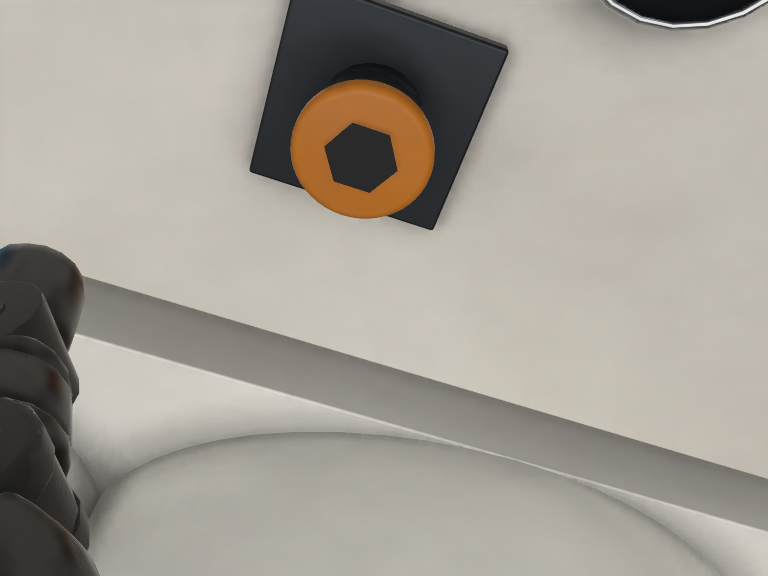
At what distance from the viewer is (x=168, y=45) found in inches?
15.04

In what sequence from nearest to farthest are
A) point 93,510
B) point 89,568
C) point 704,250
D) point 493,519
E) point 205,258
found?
1. point 89,568
2. point 704,250
3. point 205,258
4. point 493,519
5. point 93,510

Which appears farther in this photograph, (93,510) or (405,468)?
(93,510)

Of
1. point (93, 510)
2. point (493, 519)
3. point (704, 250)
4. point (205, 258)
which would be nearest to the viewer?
point (704, 250)

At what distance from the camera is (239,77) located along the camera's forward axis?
38.9 cm

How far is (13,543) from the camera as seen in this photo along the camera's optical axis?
0.078 meters

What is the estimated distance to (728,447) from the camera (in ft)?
1.692

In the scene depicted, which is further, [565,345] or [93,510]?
[93,510]

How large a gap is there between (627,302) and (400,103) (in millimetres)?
211

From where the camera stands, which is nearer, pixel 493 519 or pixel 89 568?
pixel 89 568

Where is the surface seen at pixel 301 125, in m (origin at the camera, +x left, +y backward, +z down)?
(0.038, -0.335, -0.074)

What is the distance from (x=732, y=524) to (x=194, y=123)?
48.6cm

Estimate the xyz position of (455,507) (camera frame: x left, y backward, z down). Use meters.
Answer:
(-0.048, -0.488, 0.146)

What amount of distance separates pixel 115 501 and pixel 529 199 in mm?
378

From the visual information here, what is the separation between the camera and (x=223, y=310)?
1.569 ft

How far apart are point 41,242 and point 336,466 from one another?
0.241 meters

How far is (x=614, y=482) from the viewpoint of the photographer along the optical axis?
55.3 cm

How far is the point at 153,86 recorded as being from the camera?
1.297 feet

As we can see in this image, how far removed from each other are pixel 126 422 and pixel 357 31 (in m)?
0.341

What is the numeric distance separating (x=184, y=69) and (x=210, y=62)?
0.015 metres

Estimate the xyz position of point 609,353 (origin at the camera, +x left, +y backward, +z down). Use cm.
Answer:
(-14.6, -47.6, 4.3)

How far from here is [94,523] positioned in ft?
1.808

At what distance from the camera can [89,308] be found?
52.2 centimetres
